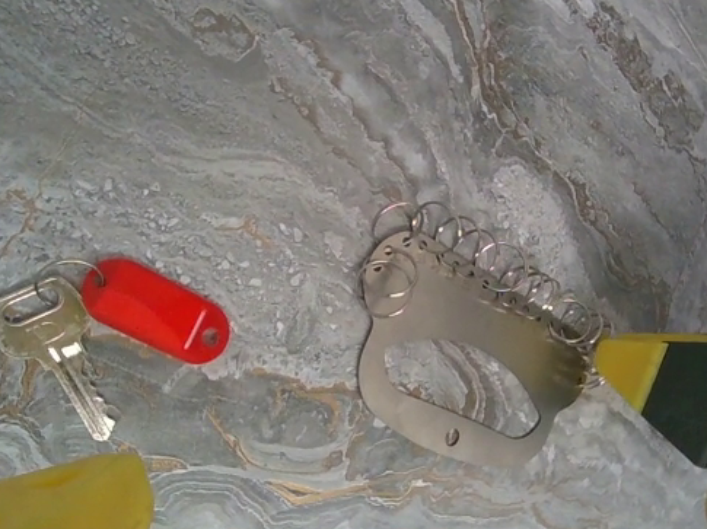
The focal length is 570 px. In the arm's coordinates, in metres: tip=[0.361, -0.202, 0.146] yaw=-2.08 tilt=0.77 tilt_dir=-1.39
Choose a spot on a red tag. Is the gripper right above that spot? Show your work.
Red tag: at (158, 308)
Going straight down, the gripper lands at: (204, 377)
Error right in the image ~ -0.016 m
Error up in the image ~ 0.024 m
Image right, in the arm's axes = (cos(yaw), sin(yaw)) = (cos(-2.08), sin(-2.08)) = (-0.487, -0.873)
Image up, in the arm's axes = (-sin(yaw), cos(yaw)) = (0.873, -0.487)
Move = error right * image right + error up * image up = -0.016 * (-0.487, -0.873) + 0.024 * (0.873, -0.487) = (0.029, 0.002) m
Target = tip + move = (0.361, -0.202) + (0.029, 0.002) = (0.390, -0.200) m
Distance to move = sqrt(0.029**2 + 0.002**2) = 0.029 m
Lined up (within 0.02 m)? 0.029 >= 0.02, so no
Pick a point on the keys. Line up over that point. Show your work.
Keys: at (53, 341)
Going straight down, the gripper lands at: (204, 377)
Error right in the image ~ -0.045 m
Error up in the image ~ 0.015 m
Image right, in the arm's axes = (cos(yaw), sin(yaw)) = (cos(-2.08), sin(-2.08)) = (-0.487, -0.873)
Image up, in the arm's axes = (-sin(yaw), cos(yaw)) = (0.873, -0.487)
Move = error right * image right + error up * image up = -0.045 * (-0.487, -0.873) + 0.015 * (0.873, -0.487) = (0.035, 0.032) m
Target = tip + move = (0.361, -0.202) + (0.035, 0.032) = (0.396, -0.170) m
Distance to move = sqrt(0.035**2 + 0.032**2) = 0.047 m
Lined up before moving (within 0.02 m)? 0.047 >= 0.02, so no
